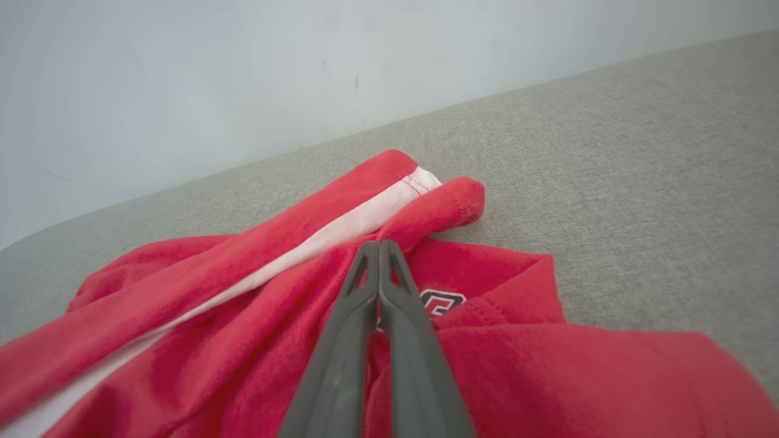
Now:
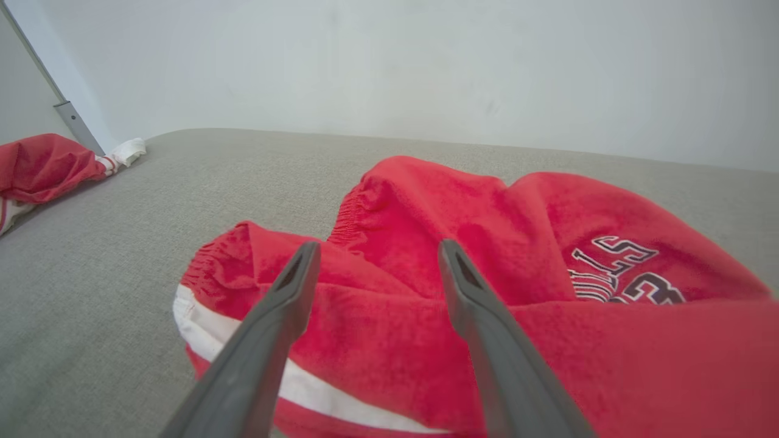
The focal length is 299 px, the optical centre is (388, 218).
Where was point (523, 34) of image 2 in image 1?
out of view
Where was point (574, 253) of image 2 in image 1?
moved
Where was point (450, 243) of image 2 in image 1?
moved
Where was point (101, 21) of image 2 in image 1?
out of view
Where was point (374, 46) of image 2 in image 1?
[180, 49]
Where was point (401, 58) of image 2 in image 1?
[220, 54]
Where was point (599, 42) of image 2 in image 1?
out of view
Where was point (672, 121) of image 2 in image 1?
[548, 38]
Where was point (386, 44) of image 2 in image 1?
[194, 42]
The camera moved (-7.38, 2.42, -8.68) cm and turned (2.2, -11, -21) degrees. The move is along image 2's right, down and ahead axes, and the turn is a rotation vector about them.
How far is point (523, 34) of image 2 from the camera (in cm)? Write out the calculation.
Match in image 1: out of view, so can't triangulate
Depth by eye ≈ 40.8 cm
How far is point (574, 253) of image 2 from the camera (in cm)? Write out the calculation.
Match in image 1: it moved, so can't triangulate
Depth by eye ≈ 14.4 cm
